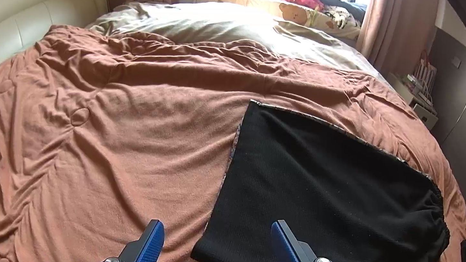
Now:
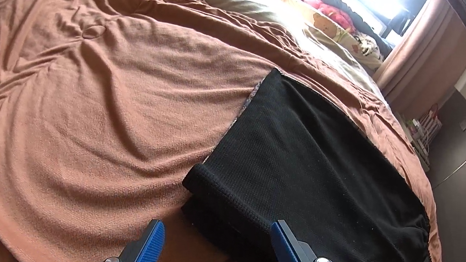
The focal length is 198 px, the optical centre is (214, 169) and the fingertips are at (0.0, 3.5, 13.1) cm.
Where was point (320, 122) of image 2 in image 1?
[305, 144]
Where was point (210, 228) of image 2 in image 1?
out of view
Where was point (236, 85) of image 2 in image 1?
[219, 136]
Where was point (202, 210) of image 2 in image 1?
out of view
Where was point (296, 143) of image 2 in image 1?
[283, 178]
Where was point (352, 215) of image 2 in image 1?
[346, 230]
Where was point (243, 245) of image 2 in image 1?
out of view
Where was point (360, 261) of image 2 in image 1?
out of view
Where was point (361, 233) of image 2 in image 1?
[358, 243]
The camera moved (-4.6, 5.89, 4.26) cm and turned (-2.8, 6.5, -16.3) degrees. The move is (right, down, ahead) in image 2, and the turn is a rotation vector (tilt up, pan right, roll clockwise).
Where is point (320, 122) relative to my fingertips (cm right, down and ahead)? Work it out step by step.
Same point in image 1: (305, 144)
Lens distortion: too large to triangulate
Depth by eye ≈ 28.6 cm
Right of the camera ≈ 17.5 cm
Down from the camera ≈ -7.7 cm
From the fingertips = (right, down, depth) − fingertips = (17.5, -7.7, 28.6) − (0.0, 3.5, 13.1) = (17.5, -11.2, 15.5) cm
Between the fingers? no
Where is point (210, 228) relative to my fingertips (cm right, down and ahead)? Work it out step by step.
Same point in image 1: out of view, so can't triangulate
Depth by eye ≈ 15.6 cm
Right of the camera ≈ -0.3 cm
Down from the camera ≈ 4.8 cm
From the fingertips = (right, down, depth) − fingertips = (-0.3, 4.8, 15.6) − (0.0, 3.5, 13.1) = (-0.3, 1.3, 2.5) cm
Between the fingers? no
